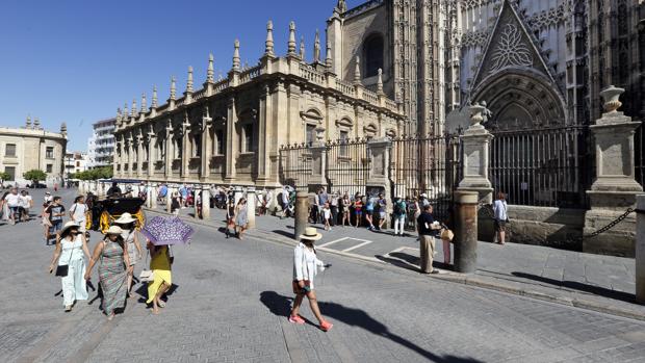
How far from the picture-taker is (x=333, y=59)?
104 ft

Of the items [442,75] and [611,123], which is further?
[442,75]

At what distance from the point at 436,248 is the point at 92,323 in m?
8.07

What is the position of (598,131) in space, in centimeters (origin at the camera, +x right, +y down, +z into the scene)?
(701, -127, 797)

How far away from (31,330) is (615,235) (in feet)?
37.7

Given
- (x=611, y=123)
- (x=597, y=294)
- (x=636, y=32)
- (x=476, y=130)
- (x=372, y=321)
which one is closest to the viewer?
(x=372, y=321)

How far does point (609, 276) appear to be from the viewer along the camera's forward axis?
6.23 m

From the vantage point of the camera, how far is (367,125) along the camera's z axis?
922 inches

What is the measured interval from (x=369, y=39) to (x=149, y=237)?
30.5 m

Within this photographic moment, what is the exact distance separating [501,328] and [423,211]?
3.17 meters

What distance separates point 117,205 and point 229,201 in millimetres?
3819

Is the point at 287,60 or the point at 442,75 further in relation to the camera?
the point at 442,75

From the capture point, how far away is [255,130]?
18.8 meters

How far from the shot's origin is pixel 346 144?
1337cm

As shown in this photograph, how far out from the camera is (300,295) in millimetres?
4246

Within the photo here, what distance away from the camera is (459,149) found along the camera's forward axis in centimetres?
1167

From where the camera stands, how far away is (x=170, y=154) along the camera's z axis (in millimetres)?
28094

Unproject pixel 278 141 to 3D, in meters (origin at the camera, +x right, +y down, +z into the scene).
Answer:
(-2.44, -2.18, 17.34)

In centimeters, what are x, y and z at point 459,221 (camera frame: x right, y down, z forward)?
(302, 87, 693)

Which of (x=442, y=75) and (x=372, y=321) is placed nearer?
(x=372, y=321)

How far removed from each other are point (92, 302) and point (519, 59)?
2655 cm

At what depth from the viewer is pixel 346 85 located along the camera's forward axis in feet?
71.1

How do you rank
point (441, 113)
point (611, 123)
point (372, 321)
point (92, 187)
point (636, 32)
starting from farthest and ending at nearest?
1. point (92, 187)
2. point (441, 113)
3. point (636, 32)
4. point (611, 123)
5. point (372, 321)
